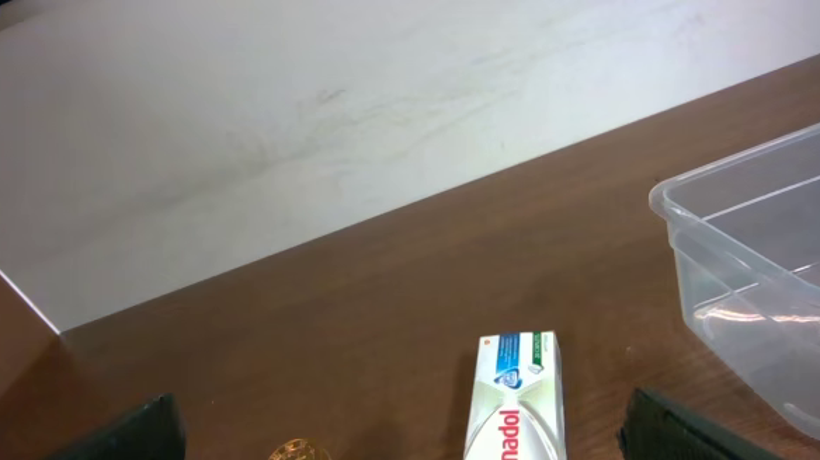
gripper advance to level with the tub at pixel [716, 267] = 5.1 in
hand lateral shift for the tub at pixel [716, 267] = right: 6.2 in
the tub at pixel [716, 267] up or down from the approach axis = down
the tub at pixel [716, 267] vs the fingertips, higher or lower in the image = higher
